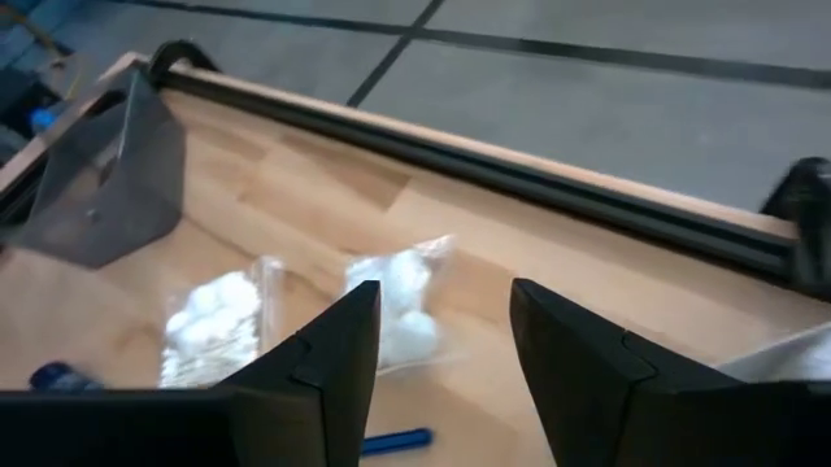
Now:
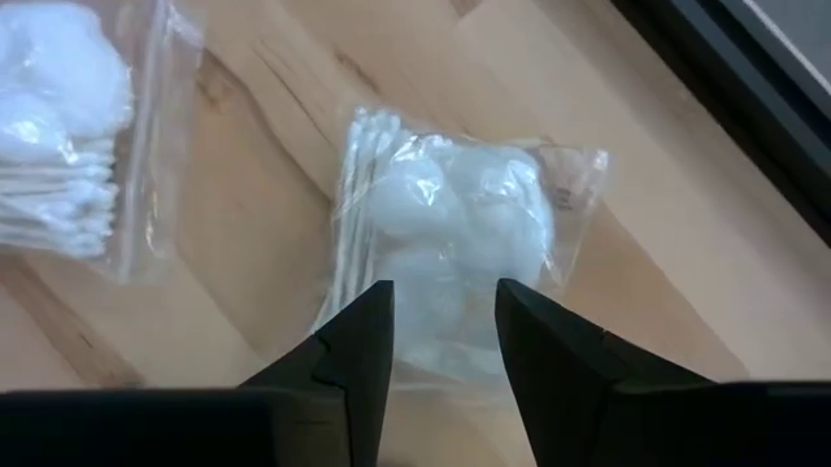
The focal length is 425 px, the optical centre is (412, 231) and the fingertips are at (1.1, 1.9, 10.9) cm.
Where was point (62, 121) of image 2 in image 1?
[235, 315]
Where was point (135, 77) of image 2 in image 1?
[260, 288]
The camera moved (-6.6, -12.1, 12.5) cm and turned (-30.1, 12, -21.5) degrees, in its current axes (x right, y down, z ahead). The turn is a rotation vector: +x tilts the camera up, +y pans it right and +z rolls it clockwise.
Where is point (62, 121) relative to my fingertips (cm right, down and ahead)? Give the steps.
Match in image 1: (235, 315)
Lens distortion: small
Without the rotation = (235, 315) rotated by (30.1, -12, 21.5) degrees = (121, -24)
Parallax in y = -24 − 121 = -145 px
Pixels from centre = -24 − 231 = -255 px
Depth = (focal length × move down − pixels from centre × move ahead) ÷ parallax = (425 × (-12.1) − (-255) × 12.5) ÷ (-145) = (-5142.5 − (-3187.5)) ÷ (-145) = -1955 ÷ (-145) = 13.5 cm
Right of the camera ≈ -11.3 cm
Down from the camera ≈ -3.5 cm
Offset = (right, down, depth) − fingertips = (-11.3, -3.5, 13.5) − (1.1, 1.9, 10.9) = (-12.4, -5.4, 2.6) cm
Would closing now pinch that exact spot? no
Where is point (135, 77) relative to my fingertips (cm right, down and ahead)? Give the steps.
Match in image 1: (260, 288)
Lens distortion: small
Without the rotation = (260, 288) rotated by (30.1, -12, 21.5) degrees = (159, -45)
Parallax in y = -45 − 77 = -122 px
Pixels from centre = -45 − 231 = -276 px
Depth = (focal length × move down − pixels from centre × move ahead) ÷ parallax = (425 × (-12.1) − (-276) × 12.5) ÷ (-122) = (-5142.5 − (-3450)) ÷ (-122) = -1692.5 ÷ (-122) = 13.9 cm
Right of the camera ≈ -9.2 cm
Down from the camera ≈ -5.1 cm
Offset = (right, down, depth) − fingertips = (-9.2, -5.1, 13.9) − (1.1, 1.9, 10.9) = (-10.3, -7.0, 3.0) cm
Would closing now pinch that exact spot? no
